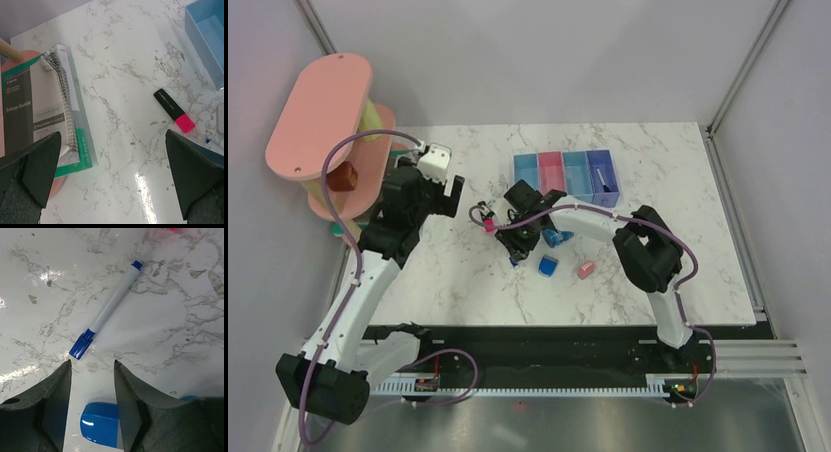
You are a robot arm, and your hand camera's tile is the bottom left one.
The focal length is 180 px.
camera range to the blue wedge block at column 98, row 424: 7.5 inches
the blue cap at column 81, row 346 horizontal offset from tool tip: left: 0.5 inches
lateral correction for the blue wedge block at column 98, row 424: right: 0.2 inches
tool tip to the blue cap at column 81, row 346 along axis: 1.3 inches
